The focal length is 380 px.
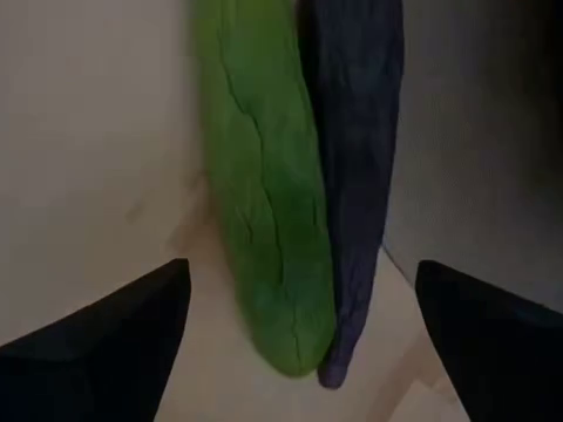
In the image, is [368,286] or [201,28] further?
[368,286]

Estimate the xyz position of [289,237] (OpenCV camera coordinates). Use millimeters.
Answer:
(3, 9, 130)

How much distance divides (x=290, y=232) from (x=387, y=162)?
0.04 meters

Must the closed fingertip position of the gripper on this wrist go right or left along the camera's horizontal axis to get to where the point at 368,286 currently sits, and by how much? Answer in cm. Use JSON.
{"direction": "right", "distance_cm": 2.6}

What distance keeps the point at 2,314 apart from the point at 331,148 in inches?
4.93

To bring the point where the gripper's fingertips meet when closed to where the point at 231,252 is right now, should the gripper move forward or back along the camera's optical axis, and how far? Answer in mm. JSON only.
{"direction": "forward", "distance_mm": 27}

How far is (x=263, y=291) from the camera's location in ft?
0.44

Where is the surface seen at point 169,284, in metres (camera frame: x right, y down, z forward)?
(-0.026, 0.017, 0.087)

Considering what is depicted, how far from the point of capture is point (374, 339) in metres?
0.18

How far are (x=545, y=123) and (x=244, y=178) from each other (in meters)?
0.18

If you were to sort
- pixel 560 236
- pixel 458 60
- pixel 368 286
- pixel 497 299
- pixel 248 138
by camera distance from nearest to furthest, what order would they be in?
1. pixel 497 299
2. pixel 248 138
3. pixel 368 286
4. pixel 458 60
5. pixel 560 236

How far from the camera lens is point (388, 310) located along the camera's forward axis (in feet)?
0.60

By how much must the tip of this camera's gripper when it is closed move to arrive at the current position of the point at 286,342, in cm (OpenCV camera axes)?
(-0.6, 2.9, 3.1)

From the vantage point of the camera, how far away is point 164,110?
0.14 meters

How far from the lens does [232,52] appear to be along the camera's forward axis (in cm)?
11.7

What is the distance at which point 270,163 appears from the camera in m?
0.12

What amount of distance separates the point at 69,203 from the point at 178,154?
0.134ft

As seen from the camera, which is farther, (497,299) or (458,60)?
(458,60)

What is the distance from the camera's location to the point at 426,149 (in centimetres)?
17.9

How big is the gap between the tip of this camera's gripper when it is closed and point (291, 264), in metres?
0.02

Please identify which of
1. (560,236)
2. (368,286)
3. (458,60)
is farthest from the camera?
(560,236)

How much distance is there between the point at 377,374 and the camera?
0.607ft

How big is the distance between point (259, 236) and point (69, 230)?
66 millimetres

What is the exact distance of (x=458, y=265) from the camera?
0.20 meters

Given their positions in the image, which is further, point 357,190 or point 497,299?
point 357,190

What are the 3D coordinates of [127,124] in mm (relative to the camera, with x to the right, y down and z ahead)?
(-54, -30, 132)

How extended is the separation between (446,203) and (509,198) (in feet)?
0.14
